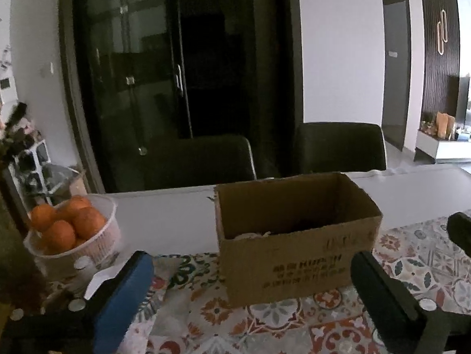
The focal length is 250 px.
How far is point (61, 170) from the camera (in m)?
1.366
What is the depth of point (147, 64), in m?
1.361
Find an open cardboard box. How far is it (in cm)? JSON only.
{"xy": [295, 236], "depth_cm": 30.3}
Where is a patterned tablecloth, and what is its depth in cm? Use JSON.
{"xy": [278, 345], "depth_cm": 30.1}
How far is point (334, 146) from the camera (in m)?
0.912
